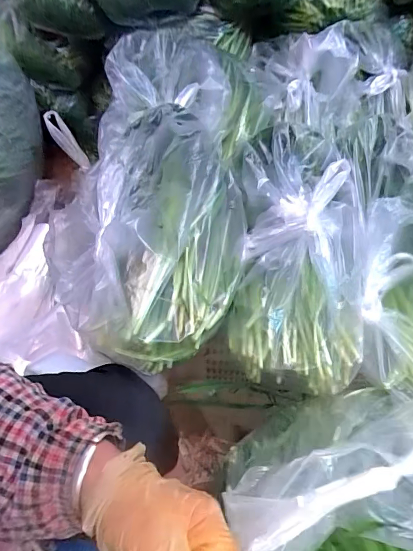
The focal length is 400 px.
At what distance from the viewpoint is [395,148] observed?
0.520 meters

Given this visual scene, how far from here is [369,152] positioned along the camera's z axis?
521 millimetres

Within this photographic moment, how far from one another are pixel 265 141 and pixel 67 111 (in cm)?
81.4

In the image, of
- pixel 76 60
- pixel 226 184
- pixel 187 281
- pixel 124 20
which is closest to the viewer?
pixel 187 281

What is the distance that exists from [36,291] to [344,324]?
0.721m

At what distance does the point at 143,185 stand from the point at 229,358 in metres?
0.310

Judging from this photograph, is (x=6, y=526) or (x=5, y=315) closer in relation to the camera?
(x=6, y=526)

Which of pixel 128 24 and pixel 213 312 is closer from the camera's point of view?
pixel 213 312

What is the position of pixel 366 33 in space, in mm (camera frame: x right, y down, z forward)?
(310, -470, 767)

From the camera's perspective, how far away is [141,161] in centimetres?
54.3

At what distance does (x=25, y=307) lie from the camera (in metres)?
0.878

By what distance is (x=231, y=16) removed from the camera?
915 mm

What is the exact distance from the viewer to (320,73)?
0.672 meters

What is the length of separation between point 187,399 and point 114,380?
0.450 metres

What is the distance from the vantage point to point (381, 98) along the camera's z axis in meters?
0.654

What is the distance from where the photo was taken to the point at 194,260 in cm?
45.1

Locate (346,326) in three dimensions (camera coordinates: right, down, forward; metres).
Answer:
(0.145, 0.053, 0.407)

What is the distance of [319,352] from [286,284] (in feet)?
0.247

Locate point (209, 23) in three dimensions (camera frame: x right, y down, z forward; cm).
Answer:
(0.6, -55.2, 86.3)

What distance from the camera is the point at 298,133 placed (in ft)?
1.772

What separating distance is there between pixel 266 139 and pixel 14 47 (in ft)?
2.817

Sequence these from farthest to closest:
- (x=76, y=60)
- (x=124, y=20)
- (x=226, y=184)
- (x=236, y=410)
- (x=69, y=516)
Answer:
(x=76, y=60) → (x=124, y=20) → (x=236, y=410) → (x=226, y=184) → (x=69, y=516)

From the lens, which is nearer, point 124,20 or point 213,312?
point 213,312
